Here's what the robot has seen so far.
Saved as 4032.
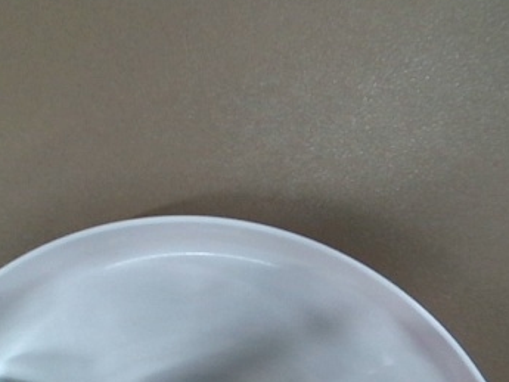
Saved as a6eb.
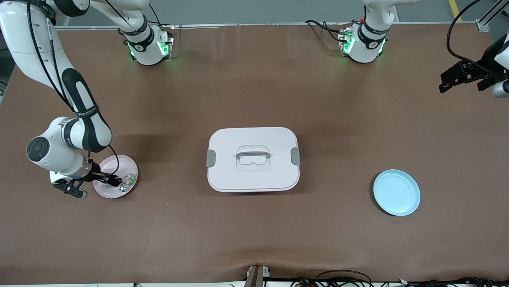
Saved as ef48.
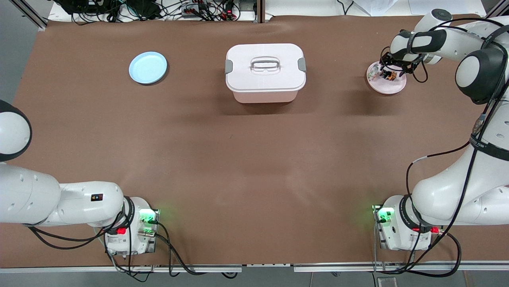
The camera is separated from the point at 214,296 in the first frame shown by 0.163 m.
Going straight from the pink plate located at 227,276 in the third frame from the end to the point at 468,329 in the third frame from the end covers 0.073 m.
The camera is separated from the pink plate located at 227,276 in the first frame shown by 0.162 m.
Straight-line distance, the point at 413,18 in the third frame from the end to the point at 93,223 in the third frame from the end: 0.110 m.
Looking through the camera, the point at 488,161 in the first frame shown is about 0.164 m away.
